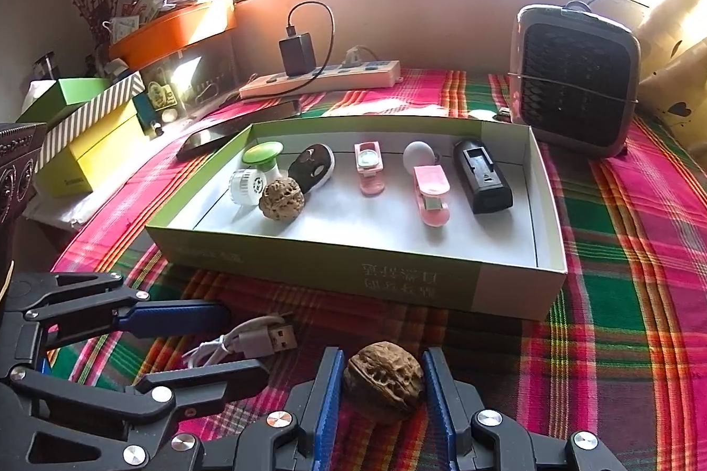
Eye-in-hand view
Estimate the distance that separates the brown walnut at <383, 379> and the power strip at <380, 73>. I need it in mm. 410
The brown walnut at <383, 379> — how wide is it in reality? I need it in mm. 27
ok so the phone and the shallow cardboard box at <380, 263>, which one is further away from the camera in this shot phone
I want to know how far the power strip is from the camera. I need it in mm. 376
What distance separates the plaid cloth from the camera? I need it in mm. 121
